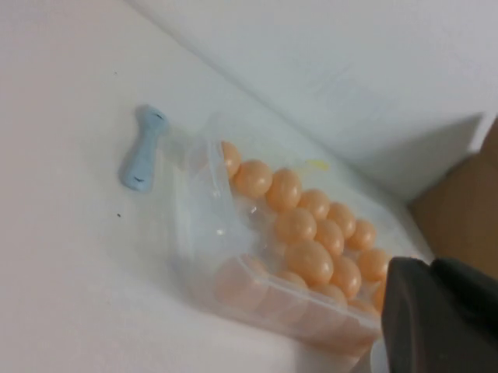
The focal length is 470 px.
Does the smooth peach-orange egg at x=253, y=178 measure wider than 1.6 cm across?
yep
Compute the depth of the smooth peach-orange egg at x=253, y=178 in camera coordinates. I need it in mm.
roughly 493 mm
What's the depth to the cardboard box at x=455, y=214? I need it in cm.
roughly 86.3 cm
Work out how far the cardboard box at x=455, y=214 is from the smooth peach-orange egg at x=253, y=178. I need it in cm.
roughly 52.5 cm
